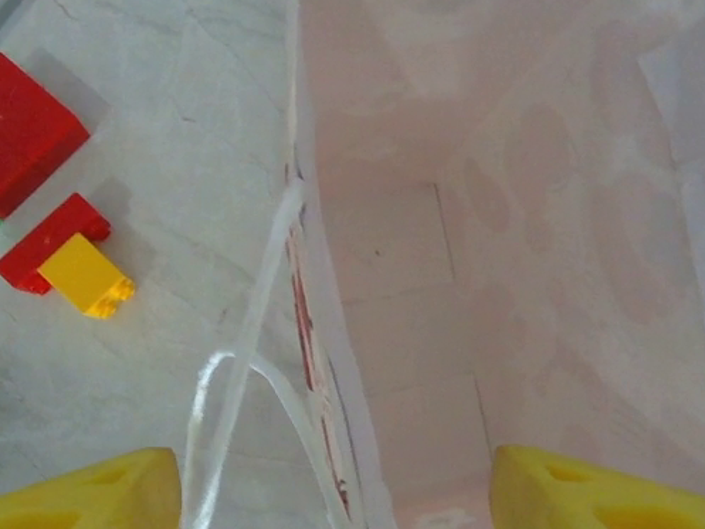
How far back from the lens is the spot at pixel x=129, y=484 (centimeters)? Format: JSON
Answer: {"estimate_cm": 7.4}
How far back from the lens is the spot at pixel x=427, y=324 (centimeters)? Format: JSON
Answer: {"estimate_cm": 36.0}
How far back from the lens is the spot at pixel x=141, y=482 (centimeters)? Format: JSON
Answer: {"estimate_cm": 7.6}
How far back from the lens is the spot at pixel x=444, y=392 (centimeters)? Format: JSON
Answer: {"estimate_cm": 35.1}
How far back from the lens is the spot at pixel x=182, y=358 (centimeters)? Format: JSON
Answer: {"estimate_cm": 34.8}
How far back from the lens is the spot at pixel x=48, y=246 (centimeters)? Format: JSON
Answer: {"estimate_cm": 31.5}
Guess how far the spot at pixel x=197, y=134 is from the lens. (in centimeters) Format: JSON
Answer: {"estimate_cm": 37.3}
